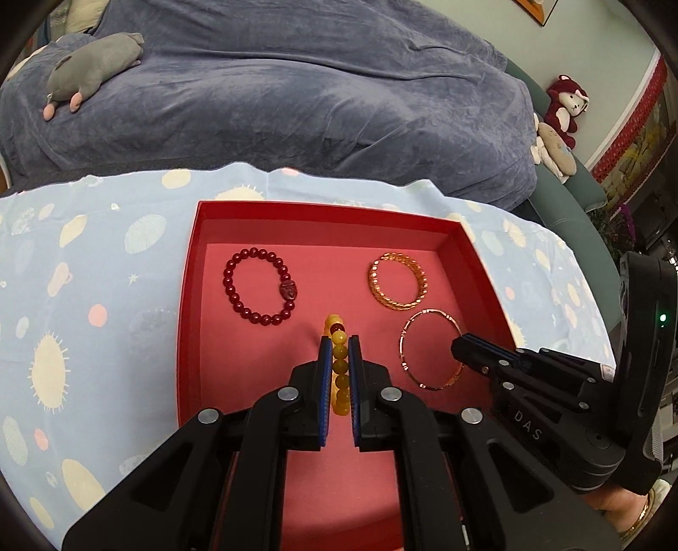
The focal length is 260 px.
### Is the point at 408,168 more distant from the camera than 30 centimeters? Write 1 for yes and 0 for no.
1

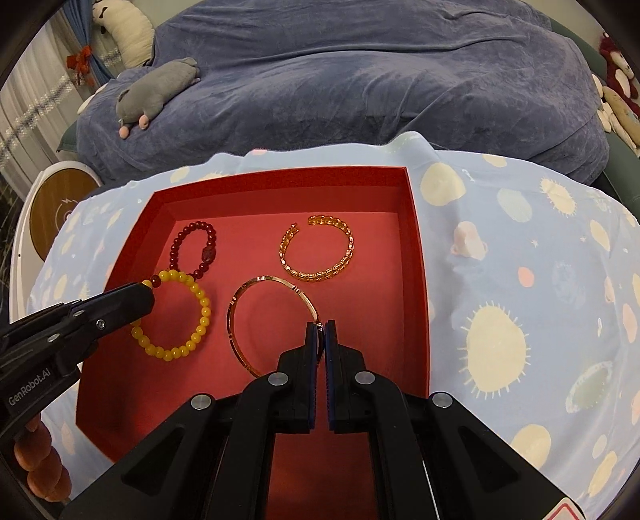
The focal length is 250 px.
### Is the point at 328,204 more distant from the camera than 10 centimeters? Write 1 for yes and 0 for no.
1

